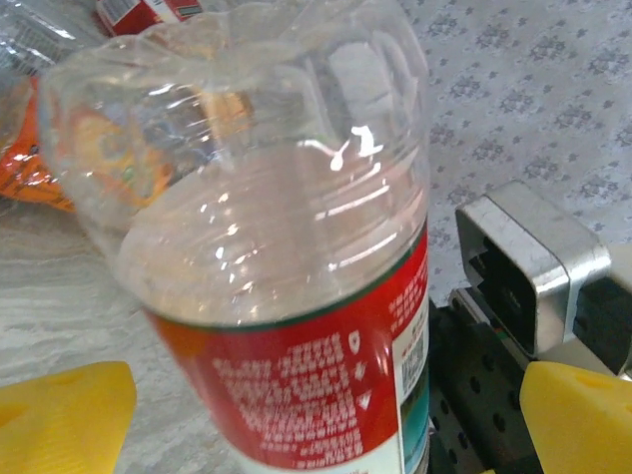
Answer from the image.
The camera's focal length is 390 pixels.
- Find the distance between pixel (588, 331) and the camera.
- The distance between the camera and pixel (588, 331) comes out to 103 millimeters.
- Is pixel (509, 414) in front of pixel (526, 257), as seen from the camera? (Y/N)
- N.
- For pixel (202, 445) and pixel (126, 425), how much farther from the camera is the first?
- The front-to-back separation from pixel (126, 425) back to pixel (202, 445) is 190 millimeters.
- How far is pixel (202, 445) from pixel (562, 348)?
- The Euclidean distance from pixel (202, 445) to pixel (562, 348) measures 256 millimeters.
